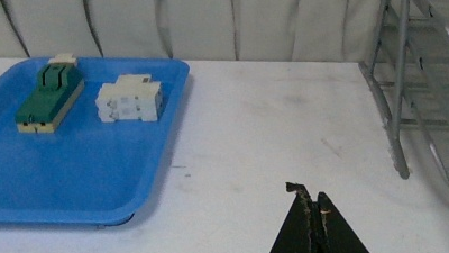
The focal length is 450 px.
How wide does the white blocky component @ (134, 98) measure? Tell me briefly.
I'd put it at 83 mm.
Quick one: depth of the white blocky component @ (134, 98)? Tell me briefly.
Maybe 586 mm.
